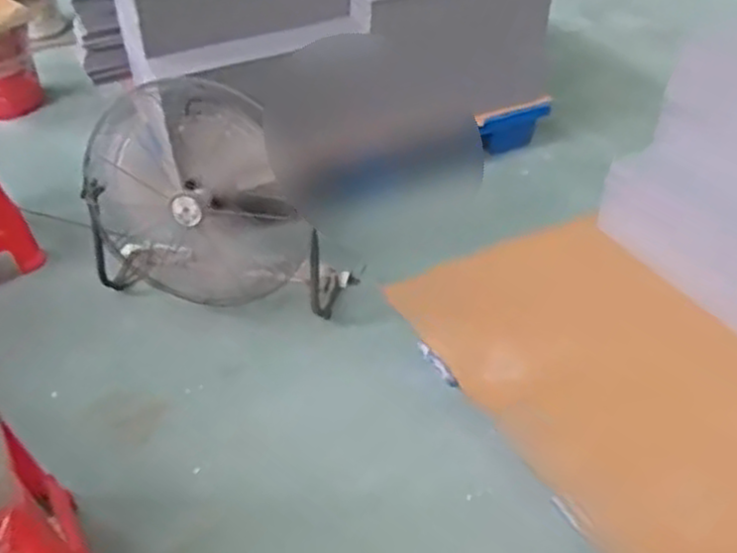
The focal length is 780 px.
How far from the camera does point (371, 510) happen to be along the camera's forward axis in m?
1.568

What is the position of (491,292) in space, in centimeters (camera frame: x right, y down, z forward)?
(29.0, 4.2, 185.3)

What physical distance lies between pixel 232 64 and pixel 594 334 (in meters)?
1.127

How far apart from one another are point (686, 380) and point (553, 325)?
323mm

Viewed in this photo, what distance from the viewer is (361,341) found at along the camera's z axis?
192.7cm

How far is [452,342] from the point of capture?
1860 millimetres

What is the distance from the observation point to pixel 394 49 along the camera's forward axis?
2.205 meters

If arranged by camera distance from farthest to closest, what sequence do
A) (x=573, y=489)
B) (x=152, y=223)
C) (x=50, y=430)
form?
(x=152, y=223) > (x=50, y=430) > (x=573, y=489)

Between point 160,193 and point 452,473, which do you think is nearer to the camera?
point 452,473

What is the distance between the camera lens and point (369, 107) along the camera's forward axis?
7.476ft

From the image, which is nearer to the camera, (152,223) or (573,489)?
(573,489)

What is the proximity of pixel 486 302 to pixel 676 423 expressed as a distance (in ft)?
1.701

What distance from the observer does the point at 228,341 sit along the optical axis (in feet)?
6.370

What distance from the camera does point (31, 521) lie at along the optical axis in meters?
1.199

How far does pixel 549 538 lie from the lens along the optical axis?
1499 mm

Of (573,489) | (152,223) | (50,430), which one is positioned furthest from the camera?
(152,223)

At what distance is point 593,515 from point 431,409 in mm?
434

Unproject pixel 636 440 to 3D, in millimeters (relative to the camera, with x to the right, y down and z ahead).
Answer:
(527, 325, 1534)

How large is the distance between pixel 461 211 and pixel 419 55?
1.479 ft

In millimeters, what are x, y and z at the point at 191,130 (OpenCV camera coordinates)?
(-400, -327, 1788)

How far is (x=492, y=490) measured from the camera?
5.296 feet

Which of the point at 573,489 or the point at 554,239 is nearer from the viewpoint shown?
the point at 573,489

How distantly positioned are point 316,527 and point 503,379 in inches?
21.25
